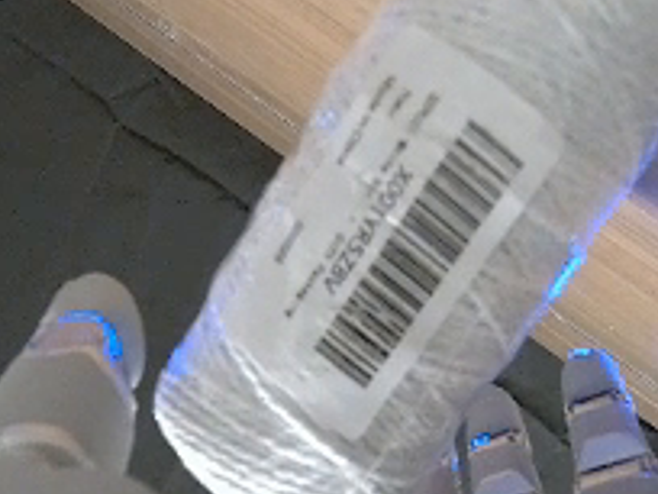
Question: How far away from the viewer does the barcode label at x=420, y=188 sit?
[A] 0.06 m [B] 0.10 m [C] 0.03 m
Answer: [B]

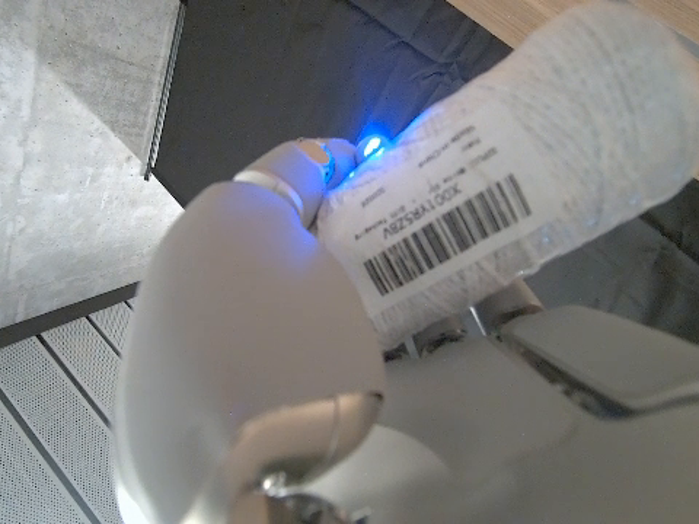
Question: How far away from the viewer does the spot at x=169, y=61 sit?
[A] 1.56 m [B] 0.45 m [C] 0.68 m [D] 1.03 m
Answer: [D]

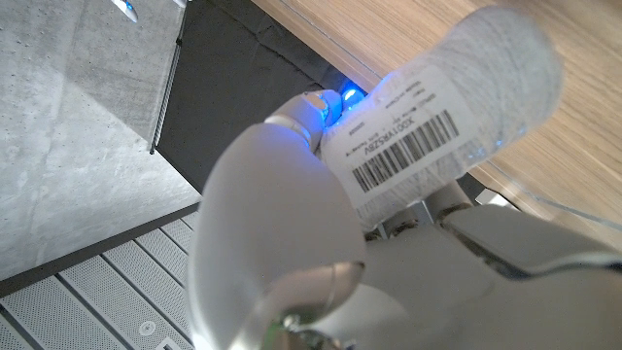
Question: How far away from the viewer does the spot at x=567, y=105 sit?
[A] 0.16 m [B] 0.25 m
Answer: [A]

